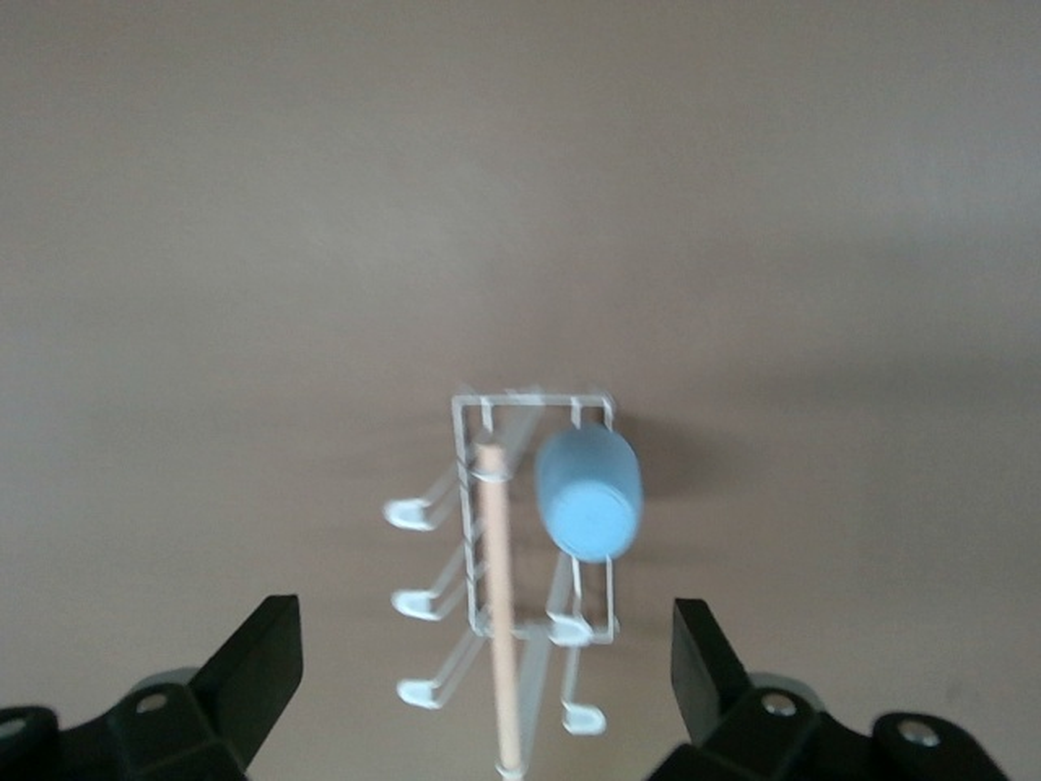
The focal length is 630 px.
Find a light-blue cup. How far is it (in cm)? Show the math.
Location: (588, 467)
Edges: (537, 493), (641, 493)
Span in pixels = 641 - 537 = 104 px
Real span ~ 6.9 cm
Depth = focal length * real span / span in pixels = 630 * 6.9 / 104 = 41.8 cm
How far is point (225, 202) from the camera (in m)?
0.547
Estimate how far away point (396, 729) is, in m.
0.662
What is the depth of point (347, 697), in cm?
66.0
